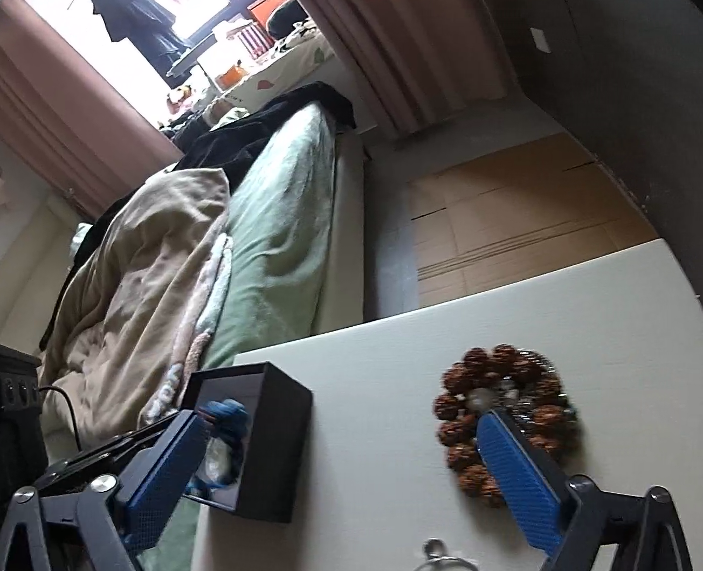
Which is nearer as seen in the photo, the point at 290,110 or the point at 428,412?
the point at 428,412

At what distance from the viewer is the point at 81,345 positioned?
60.1 centimetres

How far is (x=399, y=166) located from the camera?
4.440 feet

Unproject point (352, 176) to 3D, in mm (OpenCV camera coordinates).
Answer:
(6, -370, 1087)

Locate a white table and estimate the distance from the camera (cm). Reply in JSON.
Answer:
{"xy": [579, 327], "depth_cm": 18.8}

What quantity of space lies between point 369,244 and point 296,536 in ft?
3.262

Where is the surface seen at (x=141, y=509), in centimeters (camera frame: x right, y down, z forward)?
(-5.2, 5.4, 5.6)

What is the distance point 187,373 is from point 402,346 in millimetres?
275

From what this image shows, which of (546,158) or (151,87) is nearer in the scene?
(546,158)

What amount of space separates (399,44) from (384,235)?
84.6 centimetres

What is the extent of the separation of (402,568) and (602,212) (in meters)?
0.944

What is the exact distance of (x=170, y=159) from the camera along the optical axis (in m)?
1.557

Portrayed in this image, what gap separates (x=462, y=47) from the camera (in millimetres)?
1081

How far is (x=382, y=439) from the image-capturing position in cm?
21.6

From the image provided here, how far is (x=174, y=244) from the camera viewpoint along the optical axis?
549 millimetres

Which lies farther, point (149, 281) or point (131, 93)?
point (131, 93)

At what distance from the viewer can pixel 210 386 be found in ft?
0.930

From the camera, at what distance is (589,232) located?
0.699m
